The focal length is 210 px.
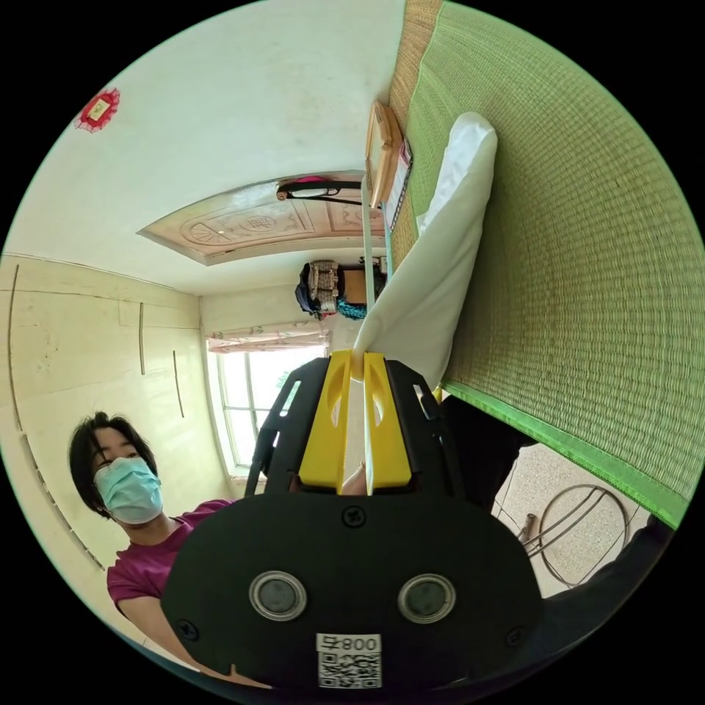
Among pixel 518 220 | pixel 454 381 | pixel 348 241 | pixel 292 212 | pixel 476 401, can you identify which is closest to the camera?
pixel 518 220

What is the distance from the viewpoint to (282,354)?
10.281 feet

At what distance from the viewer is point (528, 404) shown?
0.177 meters

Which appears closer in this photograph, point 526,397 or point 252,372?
point 526,397

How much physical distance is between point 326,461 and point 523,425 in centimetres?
23.6

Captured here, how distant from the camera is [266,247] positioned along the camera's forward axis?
1789mm

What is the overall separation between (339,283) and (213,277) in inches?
66.43

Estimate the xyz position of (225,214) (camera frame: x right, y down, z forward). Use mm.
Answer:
(-951, -1047, 1100)

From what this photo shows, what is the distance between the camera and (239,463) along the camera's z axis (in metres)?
3.567

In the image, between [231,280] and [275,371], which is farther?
[275,371]

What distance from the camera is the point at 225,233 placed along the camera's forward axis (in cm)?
138.9

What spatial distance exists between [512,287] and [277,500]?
0.282 m

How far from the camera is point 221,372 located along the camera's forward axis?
321.9 centimetres

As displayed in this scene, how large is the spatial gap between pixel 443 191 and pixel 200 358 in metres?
3.847

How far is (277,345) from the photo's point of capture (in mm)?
2866

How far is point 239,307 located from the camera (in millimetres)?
2837

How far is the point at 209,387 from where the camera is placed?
3027 millimetres

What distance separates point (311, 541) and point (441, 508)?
1.41 inches

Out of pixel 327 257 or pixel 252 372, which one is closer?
pixel 327 257

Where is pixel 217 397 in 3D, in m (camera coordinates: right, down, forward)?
(-2.503, 0.695, 3.213)

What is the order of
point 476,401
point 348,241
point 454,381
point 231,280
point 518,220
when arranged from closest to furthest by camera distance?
1. point 518,220
2. point 476,401
3. point 454,381
4. point 348,241
5. point 231,280

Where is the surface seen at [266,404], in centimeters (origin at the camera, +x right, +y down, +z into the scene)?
(-152.3, 76.9, 329.1)

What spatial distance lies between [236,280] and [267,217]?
1.459m
